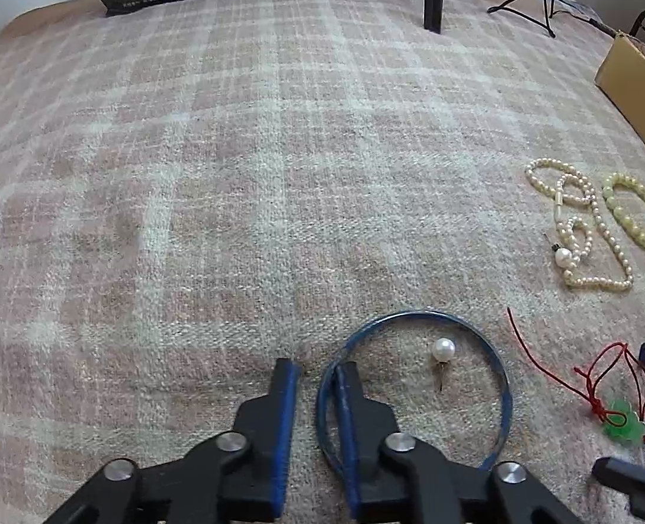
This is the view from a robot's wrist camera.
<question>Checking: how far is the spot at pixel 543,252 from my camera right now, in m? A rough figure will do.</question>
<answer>That's 0.14 meters.</answer>
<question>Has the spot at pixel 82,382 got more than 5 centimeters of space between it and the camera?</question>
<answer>yes</answer>
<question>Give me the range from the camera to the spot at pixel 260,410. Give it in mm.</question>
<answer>The spot at pixel 260,410 sits about 88 millimeters away.</answer>
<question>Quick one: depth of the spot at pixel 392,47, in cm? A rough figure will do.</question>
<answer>Close to 22 centimeters.</answer>
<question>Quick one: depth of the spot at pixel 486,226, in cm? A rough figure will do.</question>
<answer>Somewhere near 15 centimeters.</answer>
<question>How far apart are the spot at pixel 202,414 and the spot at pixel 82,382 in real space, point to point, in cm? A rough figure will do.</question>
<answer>Looks like 5 centimeters.</answer>
